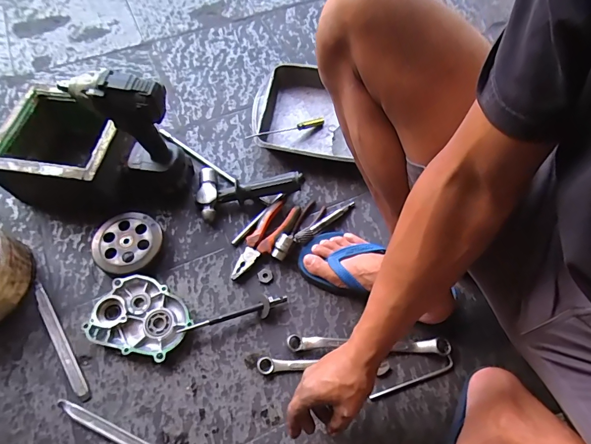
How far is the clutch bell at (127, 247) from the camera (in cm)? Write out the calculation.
Opposite edges: (91, 243), (162, 243)
True size across the line of sight ≈ 12.3 cm
Size in pixels = 162 − 91 = 71 px
Focal length ≈ 380 px
Depth = focal length × true size / size in pixels = 380 × 12.3 / 71 = 65.8 cm
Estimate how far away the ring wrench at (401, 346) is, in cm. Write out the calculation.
Opposite edges: (286, 342), (451, 346)
True size across the line of sight ≈ 25.9 cm
Size in pixels = √((451 − 286)² + (346 − 342)²) = 165 px
Depth = focal length × true size / size in pixels = 380 × 25.9 / 165 = 59.6 cm
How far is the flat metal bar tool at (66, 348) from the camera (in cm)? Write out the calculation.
Opposite edges: (34, 285), (86, 400)
True size across the line of sight ≈ 19.9 cm
Size in pixels = √((86 − 34)² + (400 − 285)²) = 126 px
Depth = focal length × true size / size in pixels = 380 × 19.9 / 126 = 60.0 cm
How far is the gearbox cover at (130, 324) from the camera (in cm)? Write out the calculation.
Opposite edges: (100, 298), (180, 343)
True size across the line of sight ≈ 14.5 cm
Size in pixels = √((180 − 100)² + (343 − 298)²) = 92 px
Depth = focal length × true size / size in pixels = 380 × 14.5 / 92 = 59.9 cm
